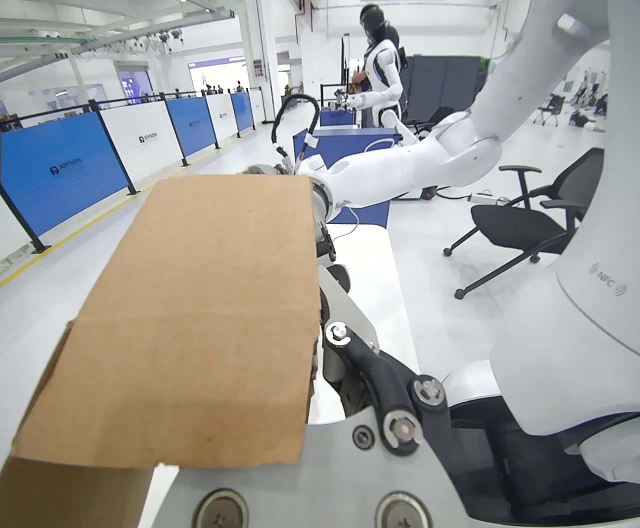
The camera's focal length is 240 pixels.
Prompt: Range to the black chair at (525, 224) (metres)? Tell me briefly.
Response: 1.21 m, roughly.

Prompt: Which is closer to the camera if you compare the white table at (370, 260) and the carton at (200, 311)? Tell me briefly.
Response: It looks like the carton is nearer.

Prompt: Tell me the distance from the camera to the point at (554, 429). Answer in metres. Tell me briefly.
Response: Its depth is about 0.26 m.

